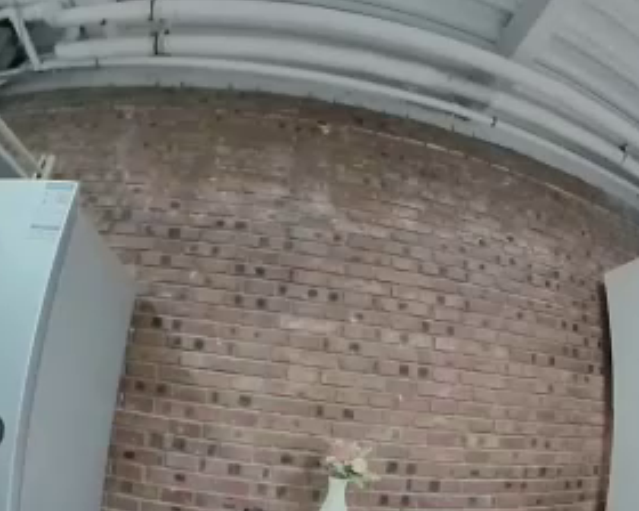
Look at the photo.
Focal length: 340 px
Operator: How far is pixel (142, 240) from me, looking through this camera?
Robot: 125.2 cm
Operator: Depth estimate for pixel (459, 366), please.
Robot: 134.0 cm
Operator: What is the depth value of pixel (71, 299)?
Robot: 63.0 cm
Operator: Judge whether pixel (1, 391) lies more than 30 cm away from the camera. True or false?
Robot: true
